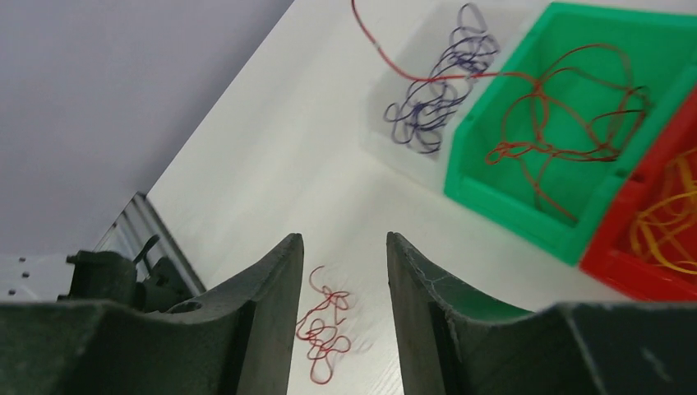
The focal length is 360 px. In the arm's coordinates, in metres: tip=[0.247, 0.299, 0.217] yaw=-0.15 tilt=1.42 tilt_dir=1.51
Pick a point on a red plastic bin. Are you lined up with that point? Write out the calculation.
Red plastic bin: at (647, 281)
Spot straight below the gripper: (461, 319)
Gap right in the picture ~ 0.127 m
Gap up in the picture ~ 0.004 m
Picture right, in the arm's axes = (cos(yaw), sin(yaw)) = (cos(-0.15), sin(-0.15)) = (0.989, -0.149)
Picture up, in the arm's axes = (-sin(yaw), cos(yaw)) = (0.149, 0.989)
Move = gap right * picture right + gap up * picture up = 0.127 * (0.989, -0.149) + 0.004 * (0.149, 0.989) = (0.126, -0.015) m
Target = tip + move = (0.247, 0.299) + (0.126, -0.015) = (0.373, 0.284) m
Distance to move = sqrt(0.126**2 + (-0.015)**2) = 0.127 m
Lined up (within 0.02 m)? 0.127 >= 0.02, so no
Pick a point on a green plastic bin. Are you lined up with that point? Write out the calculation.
Green plastic bin: at (654, 36)
Spot straight below the gripper: (461, 319)
Gap right in the picture ~ 0.182 m
Gap up in the picture ~ 0.169 m
Picture right, in the arm's axes = (cos(yaw), sin(yaw)) = (cos(-0.15), sin(-0.15)) = (0.989, -0.149)
Picture up, in the arm's axes = (-sin(yaw), cos(yaw)) = (0.149, 0.989)
Move = gap right * picture right + gap up * picture up = 0.182 * (0.989, -0.149) + 0.169 * (0.149, 0.989) = (0.205, 0.140) m
Target = tip + move = (0.247, 0.299) + (0.205, 0.140) = (0.452, 0.439) m
Distance to move = sqrt(0.205**2 + 0.140**2) = 0.248 m
Lined up (within 0.02 m)? 0.248 >= 0.02, so no
